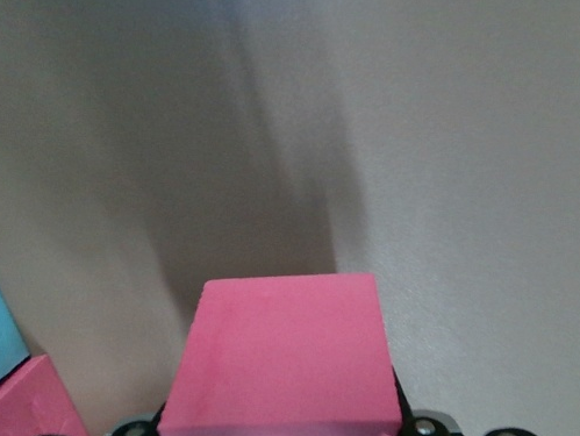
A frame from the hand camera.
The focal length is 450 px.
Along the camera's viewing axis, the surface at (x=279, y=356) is 124 mm out.
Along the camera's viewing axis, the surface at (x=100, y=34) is 187 mm out.
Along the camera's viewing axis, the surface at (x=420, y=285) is 208 mm out.
